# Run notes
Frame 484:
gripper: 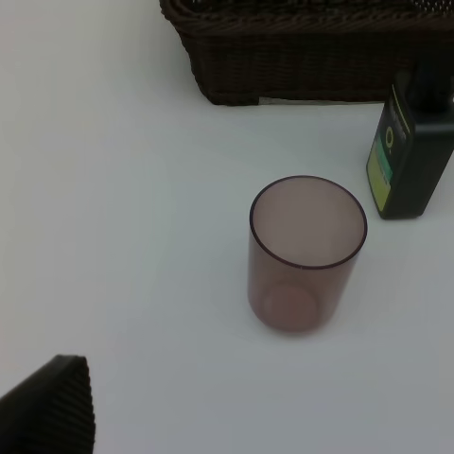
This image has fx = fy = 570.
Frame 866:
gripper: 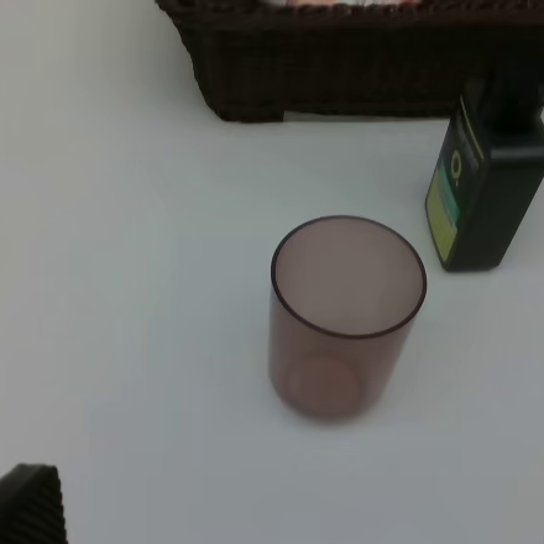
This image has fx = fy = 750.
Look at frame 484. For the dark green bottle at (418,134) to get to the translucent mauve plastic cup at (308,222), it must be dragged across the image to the left.
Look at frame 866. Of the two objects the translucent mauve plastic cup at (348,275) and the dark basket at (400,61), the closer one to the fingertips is the translucent mauve plastic cup.
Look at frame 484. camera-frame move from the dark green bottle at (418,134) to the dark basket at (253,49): 11.3 cm left, 8.9 cm up and 9.9 cm forward
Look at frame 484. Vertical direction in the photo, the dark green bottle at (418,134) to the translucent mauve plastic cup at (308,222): down.
